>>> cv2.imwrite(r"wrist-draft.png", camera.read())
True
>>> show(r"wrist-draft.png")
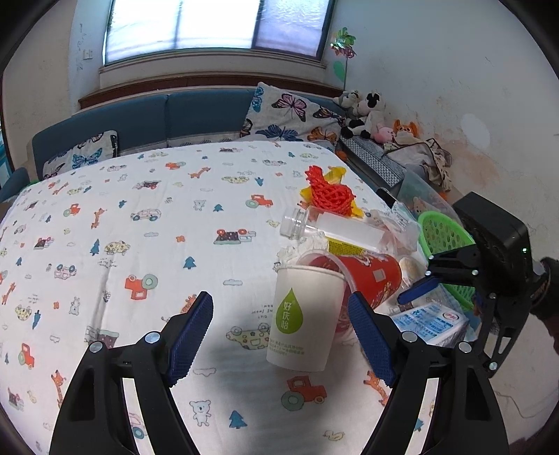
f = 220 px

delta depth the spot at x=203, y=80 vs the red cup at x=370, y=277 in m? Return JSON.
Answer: {"answer_m": 0.896}
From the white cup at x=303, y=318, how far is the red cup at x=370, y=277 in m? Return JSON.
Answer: {"answer_m": 0.076}
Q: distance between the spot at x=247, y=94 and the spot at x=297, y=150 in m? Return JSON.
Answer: {"answer_m": 0.783}
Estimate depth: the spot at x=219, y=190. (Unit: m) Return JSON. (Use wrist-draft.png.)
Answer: {"answer_m": 0.359}
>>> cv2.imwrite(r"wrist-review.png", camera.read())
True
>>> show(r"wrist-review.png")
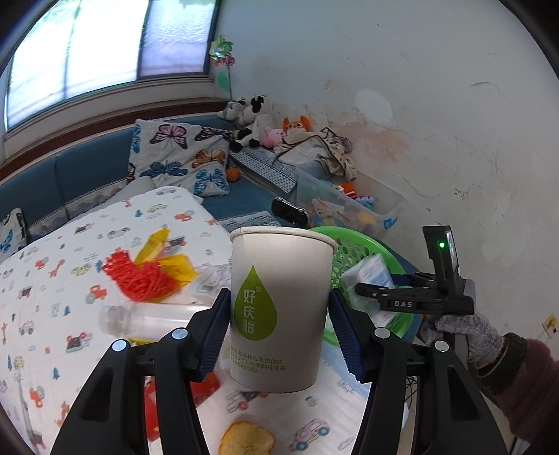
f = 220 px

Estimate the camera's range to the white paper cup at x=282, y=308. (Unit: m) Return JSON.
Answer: {"answer_m": 0.093}
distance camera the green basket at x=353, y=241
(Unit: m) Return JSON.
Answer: {"answer_m": 0.462}
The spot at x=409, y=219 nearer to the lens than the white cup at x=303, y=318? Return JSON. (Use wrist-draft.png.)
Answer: {"answer": false}
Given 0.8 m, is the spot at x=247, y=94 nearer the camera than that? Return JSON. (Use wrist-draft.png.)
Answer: {"answer": false}
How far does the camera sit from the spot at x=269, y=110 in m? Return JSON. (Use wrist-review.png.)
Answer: {"answer_m": 1.145}
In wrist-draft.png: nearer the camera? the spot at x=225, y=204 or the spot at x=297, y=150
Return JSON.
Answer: {"answer": "spot at x=225, y=204"}
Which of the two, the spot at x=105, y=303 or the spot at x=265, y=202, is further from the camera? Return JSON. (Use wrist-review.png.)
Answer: {"answer": "spot at x=265, y=202"}
